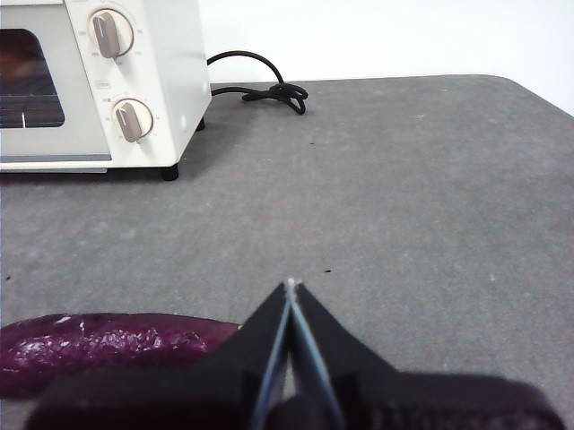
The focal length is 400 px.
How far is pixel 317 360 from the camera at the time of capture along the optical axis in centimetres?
8.3

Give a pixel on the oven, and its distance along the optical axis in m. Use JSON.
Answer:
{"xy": [99, 81], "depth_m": 0.362}

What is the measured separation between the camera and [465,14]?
69.5 cm

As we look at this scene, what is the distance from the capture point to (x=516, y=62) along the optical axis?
0.736 meters

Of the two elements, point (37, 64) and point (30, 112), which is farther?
point (30, 112)

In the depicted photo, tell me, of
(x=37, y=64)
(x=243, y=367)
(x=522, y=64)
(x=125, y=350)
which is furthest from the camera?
(x=522, y=64)

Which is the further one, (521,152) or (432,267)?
(521,152)

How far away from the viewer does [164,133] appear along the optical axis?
0.394 metres

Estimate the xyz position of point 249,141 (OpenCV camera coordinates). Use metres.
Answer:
(-0.058, -0.094, 0.529)

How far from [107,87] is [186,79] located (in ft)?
0.341

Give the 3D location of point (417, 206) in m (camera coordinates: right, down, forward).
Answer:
(0.119, -0.007, 0.392)

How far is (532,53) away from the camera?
72.6 cm

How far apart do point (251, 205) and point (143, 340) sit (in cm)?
19.5

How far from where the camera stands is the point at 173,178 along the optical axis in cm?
44.3

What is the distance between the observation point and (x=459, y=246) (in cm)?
34.0

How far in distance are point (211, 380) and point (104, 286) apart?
28.8 centimetres

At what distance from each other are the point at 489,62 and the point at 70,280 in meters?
0.751

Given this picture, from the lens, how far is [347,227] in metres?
0.366
